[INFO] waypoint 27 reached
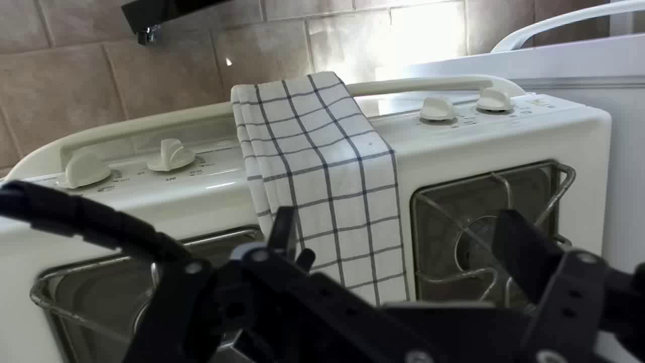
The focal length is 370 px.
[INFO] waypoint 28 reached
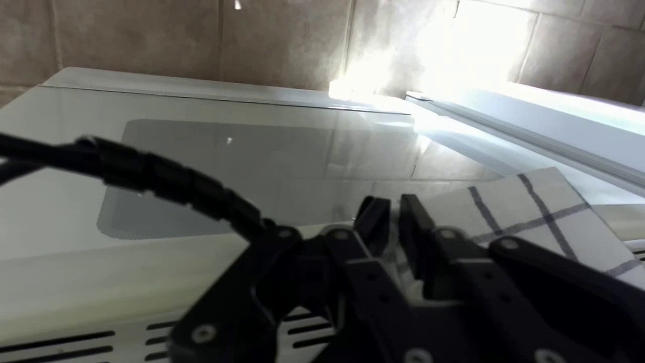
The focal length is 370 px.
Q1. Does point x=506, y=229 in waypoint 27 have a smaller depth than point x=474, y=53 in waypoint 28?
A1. yes

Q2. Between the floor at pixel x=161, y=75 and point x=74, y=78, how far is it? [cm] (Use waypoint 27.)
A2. about 23.0 centimeters

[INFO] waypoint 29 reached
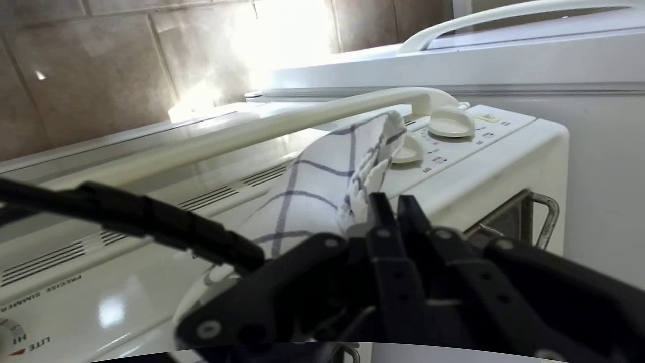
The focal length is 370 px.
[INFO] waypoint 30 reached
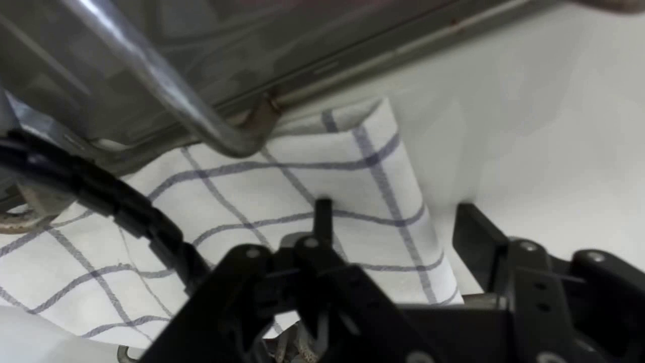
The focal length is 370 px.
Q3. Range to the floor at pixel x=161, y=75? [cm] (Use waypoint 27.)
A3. about 110.8 centimeters

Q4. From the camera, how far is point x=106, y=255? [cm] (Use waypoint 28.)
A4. about 13.4 centimeters

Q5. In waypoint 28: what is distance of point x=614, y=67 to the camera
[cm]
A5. about 128.3 centimeters

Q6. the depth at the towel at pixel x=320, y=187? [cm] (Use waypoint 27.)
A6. about 39.1 centimeters

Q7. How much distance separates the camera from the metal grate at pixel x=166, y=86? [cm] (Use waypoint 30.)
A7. about 8.8 centimeters

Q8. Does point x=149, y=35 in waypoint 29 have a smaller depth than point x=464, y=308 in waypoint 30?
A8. no

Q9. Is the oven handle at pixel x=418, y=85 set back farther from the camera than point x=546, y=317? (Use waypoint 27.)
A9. yes

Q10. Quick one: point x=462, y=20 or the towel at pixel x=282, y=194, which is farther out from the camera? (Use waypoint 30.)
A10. the towel at pixel x=282, y=194

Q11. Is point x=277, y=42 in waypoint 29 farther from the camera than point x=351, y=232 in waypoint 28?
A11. yes

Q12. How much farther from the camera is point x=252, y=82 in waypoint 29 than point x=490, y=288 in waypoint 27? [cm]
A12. 63.6 centimeters

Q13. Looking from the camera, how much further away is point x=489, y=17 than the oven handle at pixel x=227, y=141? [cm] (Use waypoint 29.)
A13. about 25.3 centimeters

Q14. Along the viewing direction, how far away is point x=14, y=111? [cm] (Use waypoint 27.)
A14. about 102.0 centimeters

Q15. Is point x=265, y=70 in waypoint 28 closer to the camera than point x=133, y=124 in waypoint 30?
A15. no

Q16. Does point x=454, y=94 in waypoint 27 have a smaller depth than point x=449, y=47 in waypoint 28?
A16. yes

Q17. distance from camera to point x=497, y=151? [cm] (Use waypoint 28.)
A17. about 61.6 centimeters

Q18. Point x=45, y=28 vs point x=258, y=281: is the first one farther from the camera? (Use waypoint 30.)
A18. yes

